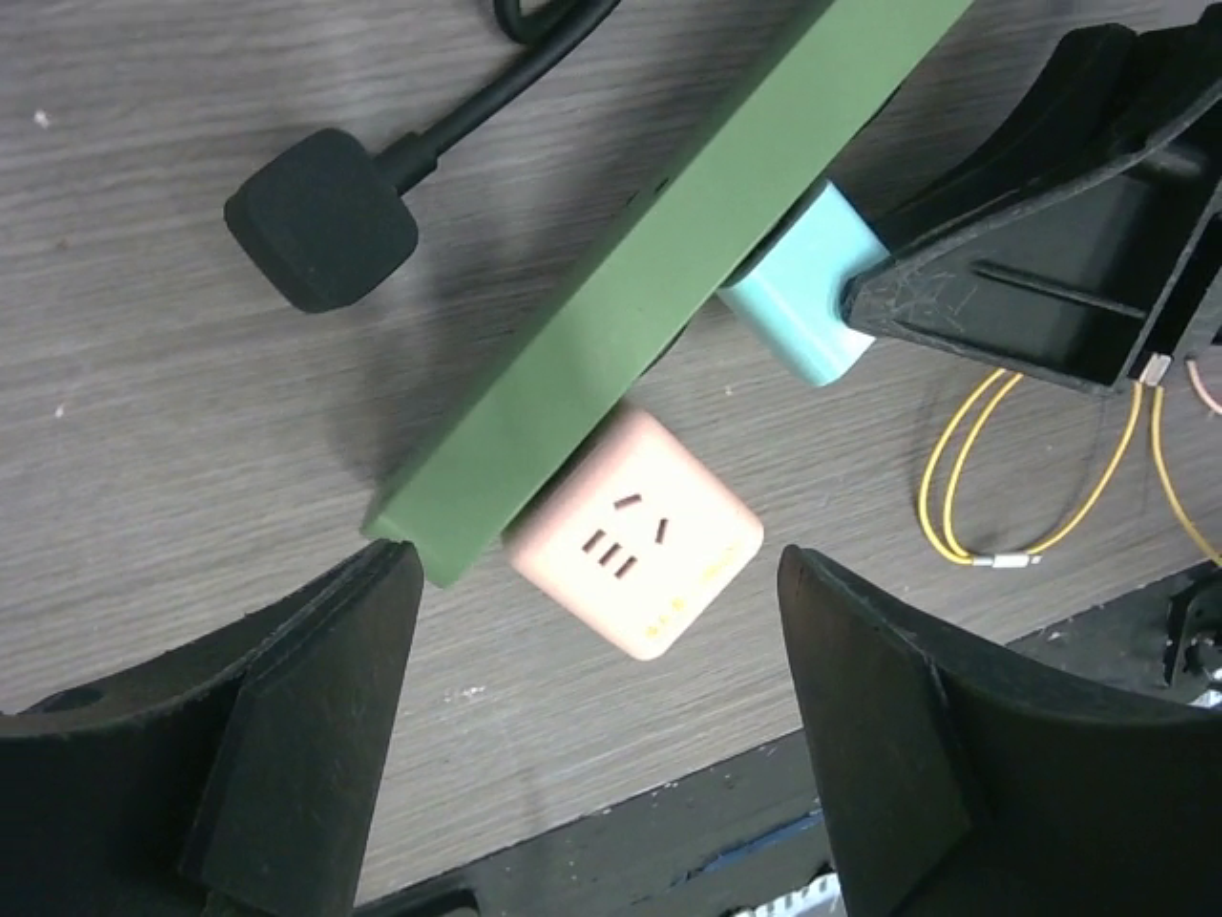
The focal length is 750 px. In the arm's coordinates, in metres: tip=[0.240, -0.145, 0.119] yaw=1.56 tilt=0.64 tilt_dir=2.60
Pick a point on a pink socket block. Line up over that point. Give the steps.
Pink socket block: at (638, 535)
Spot straight below the gripper: (531, 476)
Gap right in the image ~ 0.029 m
Gap up in the image ~ -0.021 m
Image right, in the arm's axes = (cos(yaw), sin(yaw)) = (cos(1.56), sin(1.56)) = (0.011, 1.000)
Image up, in the arm's axes = (-sin(yaw), cos(yaw)) = (-1.000, 0.011)
Move = gap right * image right + gap up * image up = 0.029 * (0.011, 1.000) + (-0.021) * (-1.000, 0.011) = (0.021, 0.029) m
New position = tip + move = (0.240, -0.145) + (0.021, 0.029) = (0.261, -0.116) m
Distance to move = sqrt(0.021**2 + 0.029**2) = 0.036 m
Lined up before the move (within 0.02 m)? 0.036 >= 0.02, so no
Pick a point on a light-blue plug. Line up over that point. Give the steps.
Light-blue plug: at (787, 291)
Spot straight below the gripper: (531, 476)
Gap right in the image ~ 0.075 m
Gap up in the image ~ 0.043 m
Image right, in the arm's axes = (cos(yaw), sin(yaw)) = (cos(1.56), sin(1.56)) = (0.011, 1.000)
Image up, in the arm's axes = (-sin(yaw), cos(yaw)) = (-1.000, 0.011)
Move = gap right * image right + gap up * image up = 0.075 * (0.011, 1.000) + 0.043 * (-1.000, 0.011) = (-0.042, 0.075) m
New position = tip + move = (0.240, -0.145) + (-0.042, 0.075) = (0.198, -0.070) m
Distance to move = sqrt((-0.042)**2 + 0.075**2) = 0.086 m
Lined up before the move (within 0.02 m)? 0.086 >= 0.02, so no
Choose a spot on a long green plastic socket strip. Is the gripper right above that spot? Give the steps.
Long green plastic socket strip: at (846, 52)
Spot straight below the gripper: (531, 476)
Gap right in the image ~ 0.088 m
Gap up in the image ~ 0.103 m
Image right, in the arm's axes = (cos(yaw), sin(yaw)) = (cos(1.56), sin(1.56)) = (0.011, 1.000)
Image up, in the arm's axes = (-sin(yaw), cos(yaw)) = (-1.000, 0.011)
Move = gap right * image right + gap up * image up = 0.088 * (0.011, 1.000) + 0.103 * (-1.000, 0.011) = (-0.102, 0.089) m
New position = tip + move = (0.240, -0.145) + (-0.102, 0.089) = (0.138, -0.056) m
Distance to move = sqrt((-0.102)**2 + 0.089**2) = 0.135 m
Lined up (within 0.02 m)? 0.135 >= 0.02, so no
